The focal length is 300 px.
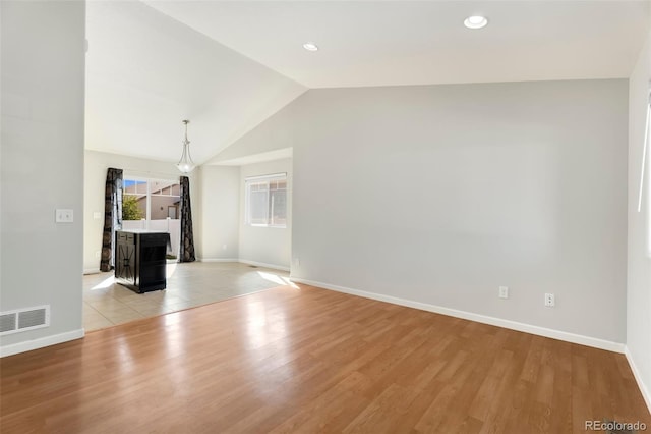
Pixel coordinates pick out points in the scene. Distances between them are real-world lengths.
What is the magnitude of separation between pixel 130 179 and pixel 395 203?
5850mm

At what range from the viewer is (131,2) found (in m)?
2.89

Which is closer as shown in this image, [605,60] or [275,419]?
[275,419]

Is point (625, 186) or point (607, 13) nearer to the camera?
point (607, 13)

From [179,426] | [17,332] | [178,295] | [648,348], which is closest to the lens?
[179,426]

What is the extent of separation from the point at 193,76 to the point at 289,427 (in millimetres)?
4321

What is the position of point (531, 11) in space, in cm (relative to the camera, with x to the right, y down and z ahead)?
(143, -142, 211)

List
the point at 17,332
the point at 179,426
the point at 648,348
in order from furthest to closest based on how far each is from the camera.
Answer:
the point at 17,332 > the point at 648,348 > the point at 179,426

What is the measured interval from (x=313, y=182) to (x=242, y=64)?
1963 mm

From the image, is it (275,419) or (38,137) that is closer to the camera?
(275,419)

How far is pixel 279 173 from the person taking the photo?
6.58 m

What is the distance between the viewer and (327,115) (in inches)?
189

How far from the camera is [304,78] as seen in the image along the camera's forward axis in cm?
426

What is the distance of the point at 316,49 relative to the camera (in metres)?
3.20

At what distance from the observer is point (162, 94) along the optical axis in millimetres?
4461

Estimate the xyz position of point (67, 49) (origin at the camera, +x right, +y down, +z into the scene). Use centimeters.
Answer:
(-225, -146, 265)

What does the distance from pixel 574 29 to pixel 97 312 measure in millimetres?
5279

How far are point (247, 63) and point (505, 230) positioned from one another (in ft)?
12.6

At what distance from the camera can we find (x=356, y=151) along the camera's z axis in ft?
14.6

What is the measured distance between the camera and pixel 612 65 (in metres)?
2.59

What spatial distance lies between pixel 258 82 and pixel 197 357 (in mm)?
3839

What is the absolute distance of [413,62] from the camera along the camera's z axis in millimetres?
3154

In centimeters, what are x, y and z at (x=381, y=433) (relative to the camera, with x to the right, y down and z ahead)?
(31, 117, 164)
